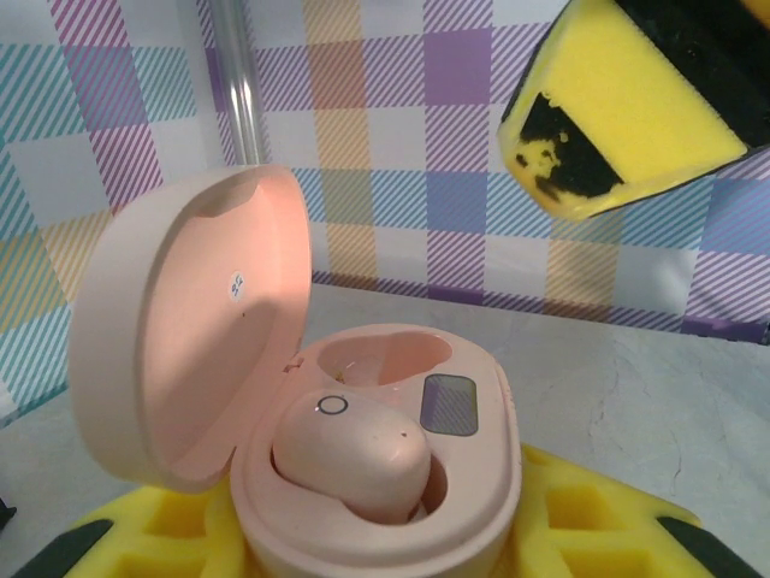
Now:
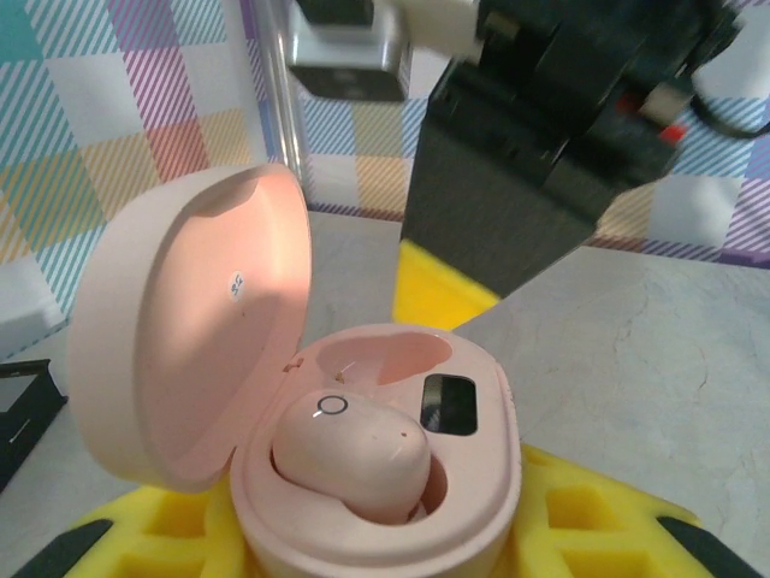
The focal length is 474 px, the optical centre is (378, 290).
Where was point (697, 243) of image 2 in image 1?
[659, 310]
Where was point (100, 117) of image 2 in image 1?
[63, 197]
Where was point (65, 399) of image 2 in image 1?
[14, 509]
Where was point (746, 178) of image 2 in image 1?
[701, 251]
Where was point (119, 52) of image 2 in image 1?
[86, 132]
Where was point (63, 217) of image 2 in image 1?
[19, 301]
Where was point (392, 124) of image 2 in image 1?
[363, 193]
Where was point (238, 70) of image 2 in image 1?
[208, 142]
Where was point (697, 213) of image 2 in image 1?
[658, 282]
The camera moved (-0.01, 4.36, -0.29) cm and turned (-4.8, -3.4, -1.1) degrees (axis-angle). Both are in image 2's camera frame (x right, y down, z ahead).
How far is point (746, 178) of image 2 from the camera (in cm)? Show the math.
In image 1: (701, 251)
Lens distortion: small
Without the rotation = (701, 251) rotated by (4.8, 3.4, 1.1) degrees = (749, 215)
Parallax in y = 215 - 178 = 37 px
Pixels from centre = 215 - 290 = -75 px
Depth = (focal length * move down - pixels from centre * move ahead) / parallax = (474 * 4.36 - (-75) * (-0.29)) / 37 = (2066.64 - 21.75) / 37 = 2044.89 / 37 = 55.3 cm
